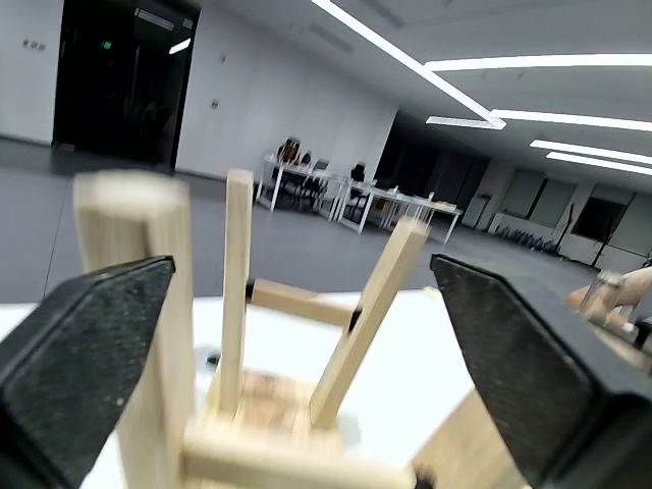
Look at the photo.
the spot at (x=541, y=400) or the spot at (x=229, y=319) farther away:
the spot at (x=229, y=319)
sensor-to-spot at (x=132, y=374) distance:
3 inches
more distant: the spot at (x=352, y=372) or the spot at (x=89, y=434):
the spot at (x=352, y=372)
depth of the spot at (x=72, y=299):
3 inches
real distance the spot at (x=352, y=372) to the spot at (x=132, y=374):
9 inches
